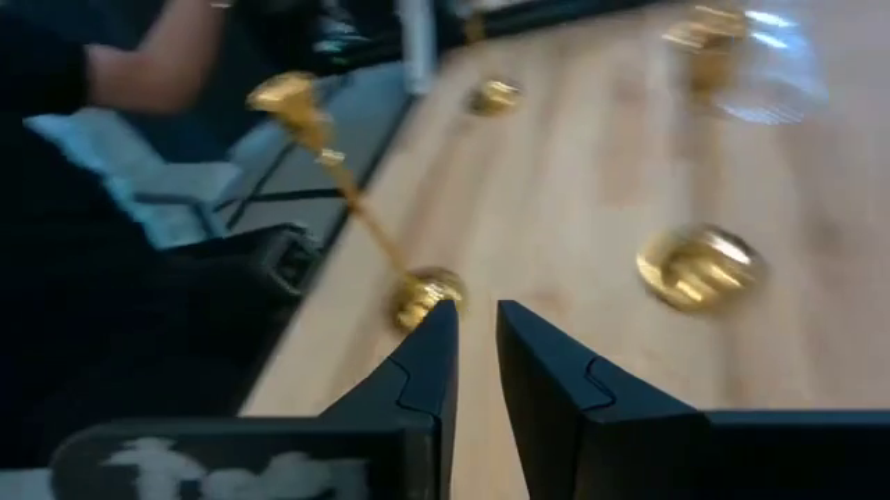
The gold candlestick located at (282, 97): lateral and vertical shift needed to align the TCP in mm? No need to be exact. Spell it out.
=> left: eighty-seven millimetres, up: forty-seven millimetres
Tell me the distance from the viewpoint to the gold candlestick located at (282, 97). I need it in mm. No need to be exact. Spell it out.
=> two hundred fifteen millimetres
